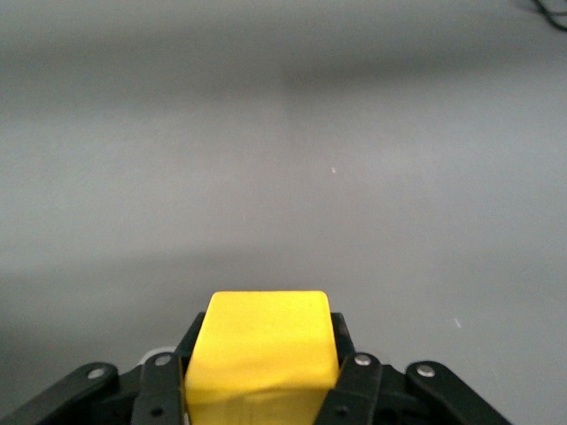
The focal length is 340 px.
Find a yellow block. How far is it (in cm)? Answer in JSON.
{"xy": [264, 363], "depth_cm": 10.9}
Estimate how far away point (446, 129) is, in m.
0.417
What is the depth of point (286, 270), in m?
0.454
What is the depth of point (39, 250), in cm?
47.6
